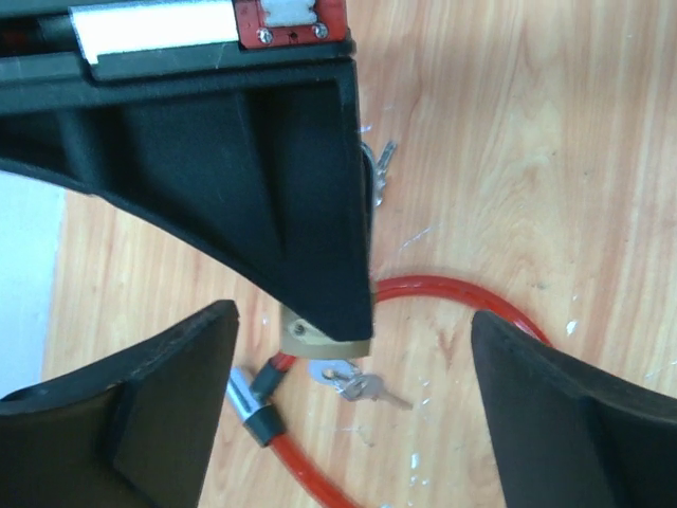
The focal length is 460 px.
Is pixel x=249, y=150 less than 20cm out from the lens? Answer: yes
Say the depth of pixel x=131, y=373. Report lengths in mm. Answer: It's about 87mm away.
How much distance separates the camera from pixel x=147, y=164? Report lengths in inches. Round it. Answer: Maybe 4in.
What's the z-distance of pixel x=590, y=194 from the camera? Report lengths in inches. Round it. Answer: 9in.
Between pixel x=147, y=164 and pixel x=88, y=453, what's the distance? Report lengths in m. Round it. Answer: My estimate is 0.07m.
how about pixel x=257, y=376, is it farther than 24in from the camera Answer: no
